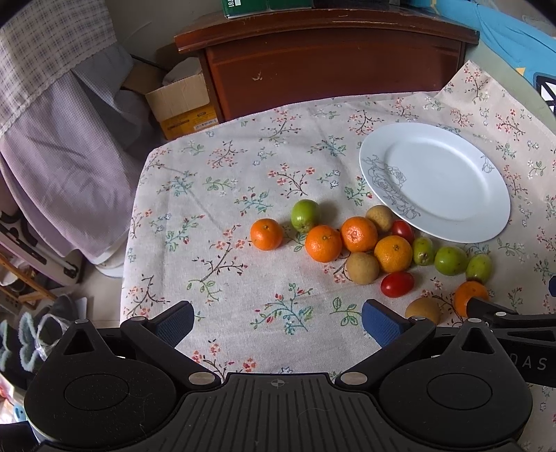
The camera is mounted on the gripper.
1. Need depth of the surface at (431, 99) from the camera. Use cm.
35.0 centimeters
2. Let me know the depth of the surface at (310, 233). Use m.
0.227 meters
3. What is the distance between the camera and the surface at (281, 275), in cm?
23.3 centimeters
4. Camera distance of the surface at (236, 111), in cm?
36.6 centimeters
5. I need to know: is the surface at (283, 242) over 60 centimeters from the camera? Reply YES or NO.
NO
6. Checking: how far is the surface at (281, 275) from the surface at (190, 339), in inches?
4.0 inches
